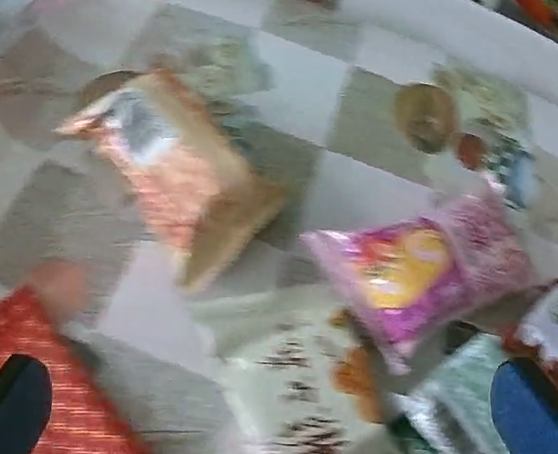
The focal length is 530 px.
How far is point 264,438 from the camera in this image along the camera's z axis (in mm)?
169

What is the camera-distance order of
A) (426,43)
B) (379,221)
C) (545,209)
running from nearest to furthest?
(379,221) < (545,209) < (426,43)

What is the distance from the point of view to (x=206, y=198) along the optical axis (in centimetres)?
19.9

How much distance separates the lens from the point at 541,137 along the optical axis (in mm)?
305

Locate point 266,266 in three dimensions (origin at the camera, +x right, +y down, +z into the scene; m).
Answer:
(-0.005, 0.017, 0.226)

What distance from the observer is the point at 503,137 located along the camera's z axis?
0.297 m

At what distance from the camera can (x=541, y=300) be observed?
0.736 feet

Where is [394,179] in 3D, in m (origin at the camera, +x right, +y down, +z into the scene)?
(0.059, -0.024, 0.266)

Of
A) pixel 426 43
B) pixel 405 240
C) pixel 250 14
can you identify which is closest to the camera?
pixel 405 240

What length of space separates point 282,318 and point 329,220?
2.51 inches

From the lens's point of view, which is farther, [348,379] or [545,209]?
[545,209]

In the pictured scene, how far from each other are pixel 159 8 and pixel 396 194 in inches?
7.06

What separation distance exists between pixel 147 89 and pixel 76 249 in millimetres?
75

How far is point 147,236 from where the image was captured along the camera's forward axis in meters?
0.221

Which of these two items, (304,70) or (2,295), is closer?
(2,295)

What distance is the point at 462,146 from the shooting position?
0.940ft

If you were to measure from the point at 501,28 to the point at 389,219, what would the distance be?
18.6cm

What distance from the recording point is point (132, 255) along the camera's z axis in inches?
8.46

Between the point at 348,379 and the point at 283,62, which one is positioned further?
the point at 283,62

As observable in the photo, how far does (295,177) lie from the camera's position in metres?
0.255

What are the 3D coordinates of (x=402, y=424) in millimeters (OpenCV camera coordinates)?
(48, 76, 189)

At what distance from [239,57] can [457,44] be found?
0.165 meters

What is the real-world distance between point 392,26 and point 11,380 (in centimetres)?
34.2
